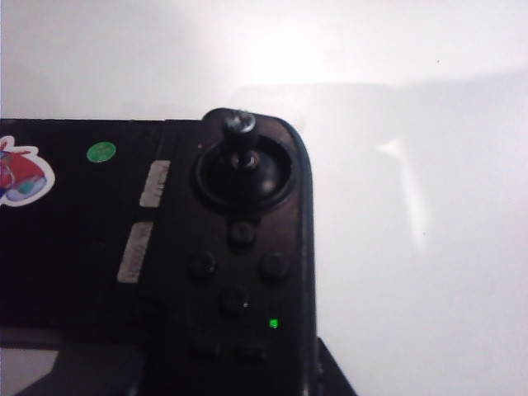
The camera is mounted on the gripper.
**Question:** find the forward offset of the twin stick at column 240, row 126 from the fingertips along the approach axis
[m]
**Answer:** Around 0.028 m.

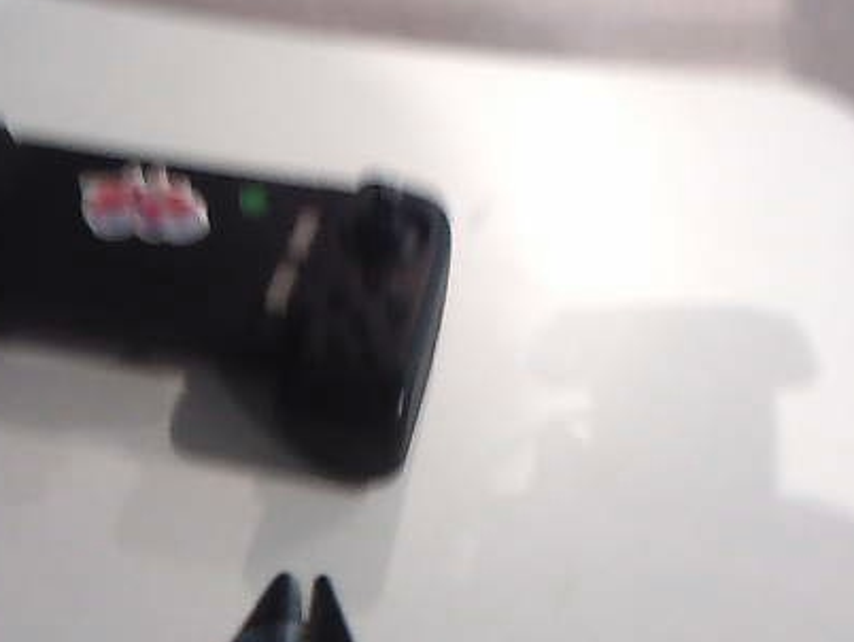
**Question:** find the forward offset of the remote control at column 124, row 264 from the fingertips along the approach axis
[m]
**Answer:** Around 0.204 m.

